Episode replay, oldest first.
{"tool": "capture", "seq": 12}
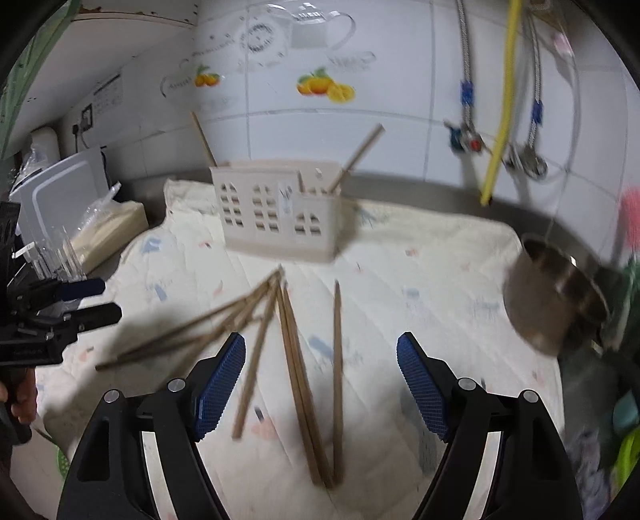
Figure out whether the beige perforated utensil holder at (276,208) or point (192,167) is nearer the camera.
The beige perforated utensil holder at (276,208).

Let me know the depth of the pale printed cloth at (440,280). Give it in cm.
33.6cm.

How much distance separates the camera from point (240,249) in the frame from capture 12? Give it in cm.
39.3cm.

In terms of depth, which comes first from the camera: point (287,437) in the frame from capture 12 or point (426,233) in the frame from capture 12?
Point (287,437) in the frame from capture 12.

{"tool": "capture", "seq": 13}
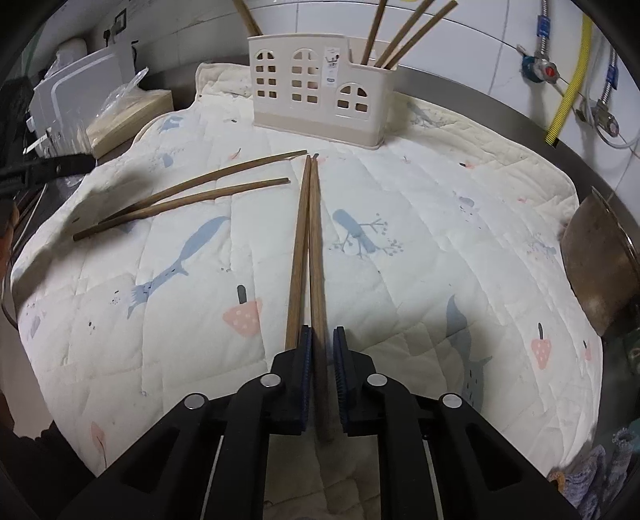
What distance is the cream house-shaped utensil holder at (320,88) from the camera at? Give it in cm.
23.1cm.

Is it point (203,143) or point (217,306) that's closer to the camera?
Point (217,306).

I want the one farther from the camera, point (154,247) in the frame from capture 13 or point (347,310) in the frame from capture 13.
Point (154,247) in the frame from capture 13.

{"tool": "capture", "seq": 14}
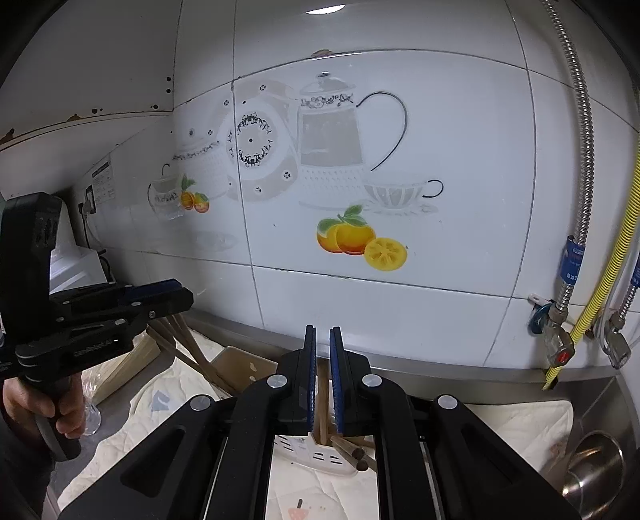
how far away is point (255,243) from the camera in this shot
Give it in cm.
30.9cm.

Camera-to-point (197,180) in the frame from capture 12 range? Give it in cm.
45.1cm.

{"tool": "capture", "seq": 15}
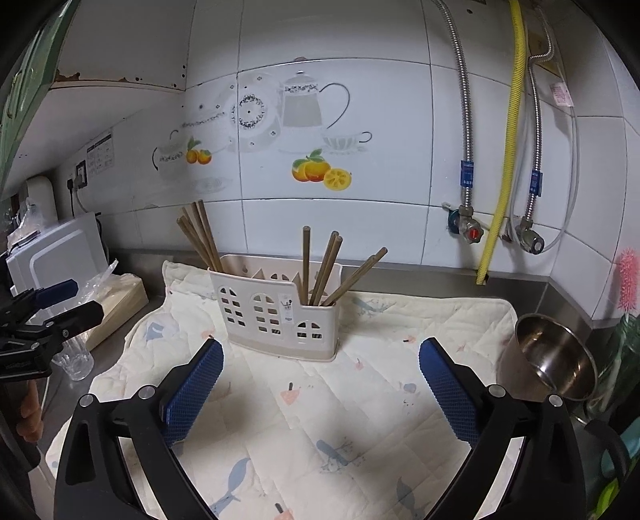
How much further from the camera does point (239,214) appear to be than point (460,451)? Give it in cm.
23.8cm.

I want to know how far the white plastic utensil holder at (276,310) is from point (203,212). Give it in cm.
16.7cm.

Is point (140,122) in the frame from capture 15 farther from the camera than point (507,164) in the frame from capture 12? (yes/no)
Yes.

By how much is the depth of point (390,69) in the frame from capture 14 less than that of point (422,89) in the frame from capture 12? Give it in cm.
13.0cm.

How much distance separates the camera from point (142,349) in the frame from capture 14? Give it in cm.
42.3cm.

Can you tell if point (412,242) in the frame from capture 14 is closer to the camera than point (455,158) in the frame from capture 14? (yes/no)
No.

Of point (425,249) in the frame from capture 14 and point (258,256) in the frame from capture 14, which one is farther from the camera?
Point (258,256) in the frame from capture 14.

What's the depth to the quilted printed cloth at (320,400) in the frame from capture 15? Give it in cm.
30.2cm.

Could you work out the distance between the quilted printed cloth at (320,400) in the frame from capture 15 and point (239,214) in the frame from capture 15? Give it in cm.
35.1cm.

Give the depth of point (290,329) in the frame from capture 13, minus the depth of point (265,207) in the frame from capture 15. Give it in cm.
-29.7cm.

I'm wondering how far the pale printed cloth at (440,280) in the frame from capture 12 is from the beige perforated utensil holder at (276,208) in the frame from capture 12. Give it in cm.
25.9cm.

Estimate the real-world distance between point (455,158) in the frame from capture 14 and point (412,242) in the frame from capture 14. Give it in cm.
9.6cm.

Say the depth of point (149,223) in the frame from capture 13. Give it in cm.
17.6cm.

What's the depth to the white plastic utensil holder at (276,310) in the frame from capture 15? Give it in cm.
33.5cm.

